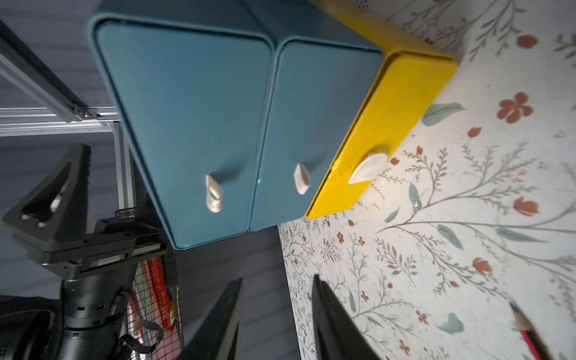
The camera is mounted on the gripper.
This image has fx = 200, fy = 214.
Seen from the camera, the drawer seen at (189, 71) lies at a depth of 0.09 m.
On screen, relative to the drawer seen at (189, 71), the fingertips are lower.
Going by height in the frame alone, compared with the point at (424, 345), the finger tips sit higher.
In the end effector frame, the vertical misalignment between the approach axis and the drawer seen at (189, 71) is 0.09 m up.
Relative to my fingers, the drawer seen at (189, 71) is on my left.
